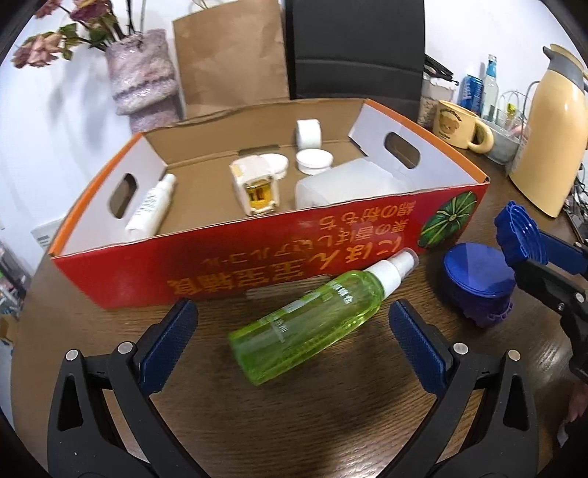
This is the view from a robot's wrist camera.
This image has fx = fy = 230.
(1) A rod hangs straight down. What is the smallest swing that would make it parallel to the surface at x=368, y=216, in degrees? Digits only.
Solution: 3
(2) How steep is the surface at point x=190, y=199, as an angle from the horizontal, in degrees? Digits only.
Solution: 1
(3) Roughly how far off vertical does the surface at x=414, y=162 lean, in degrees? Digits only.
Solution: 20
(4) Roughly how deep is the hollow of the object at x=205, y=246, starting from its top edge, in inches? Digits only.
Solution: 2.7
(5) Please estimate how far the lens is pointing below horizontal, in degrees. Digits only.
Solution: 47
